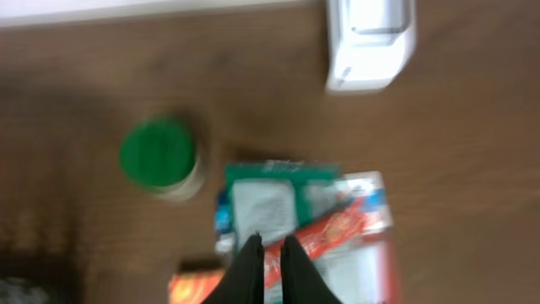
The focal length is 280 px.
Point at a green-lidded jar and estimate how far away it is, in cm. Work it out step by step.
Location: (160, 157)
Edges: (124, 171), (197, 151)
Size in the image = √((197 − 124)² + (171 − 151)²) = 76 px
Real size ≈ 6.5 cm
Distance = focal length × real size ÷ size in the image = 280 × 6.5 ÷ 76 = 23.9 cm
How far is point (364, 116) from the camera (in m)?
0.38
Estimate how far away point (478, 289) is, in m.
0.30
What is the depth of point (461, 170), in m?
0.35
